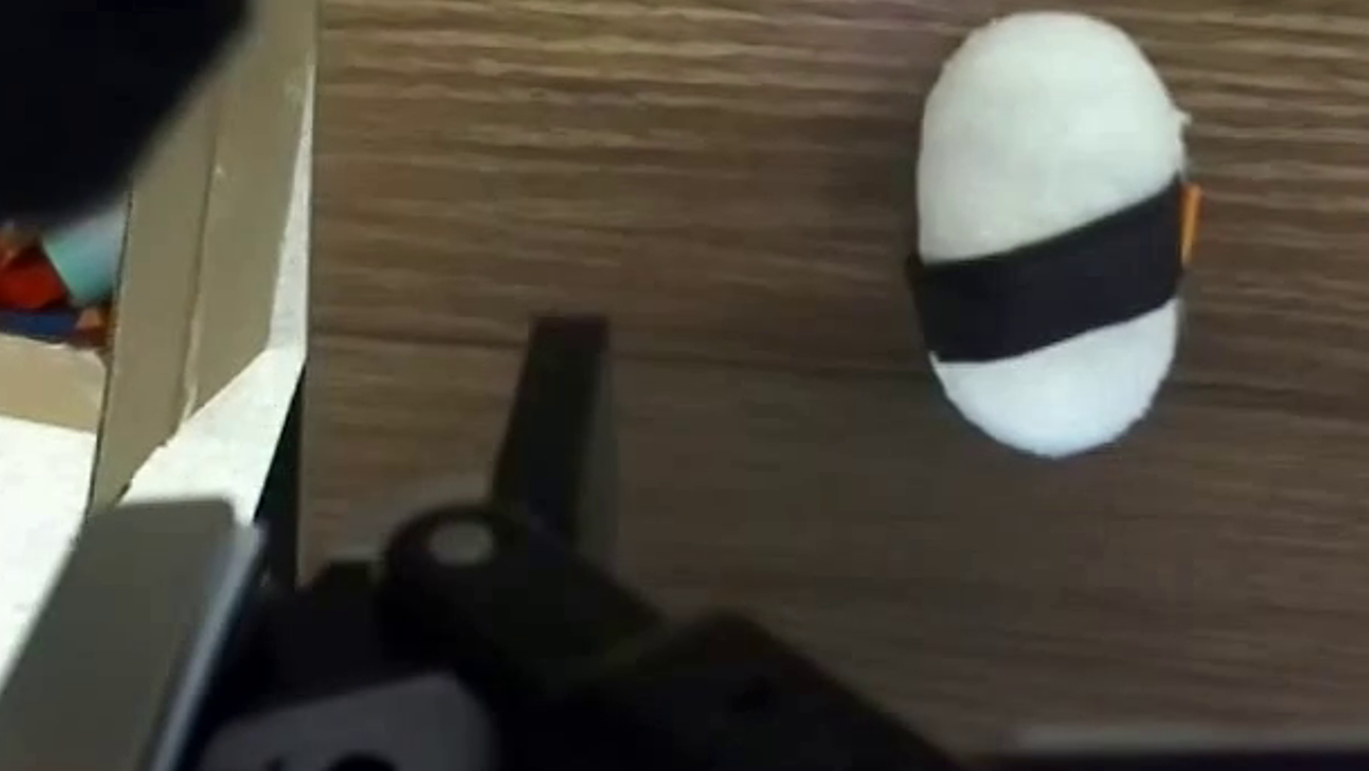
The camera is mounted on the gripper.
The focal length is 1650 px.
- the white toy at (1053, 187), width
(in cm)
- approximately 3.4 centimetres
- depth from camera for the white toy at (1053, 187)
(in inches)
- approximately 7.7 inches
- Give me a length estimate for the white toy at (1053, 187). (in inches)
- approximately 2.2 inches
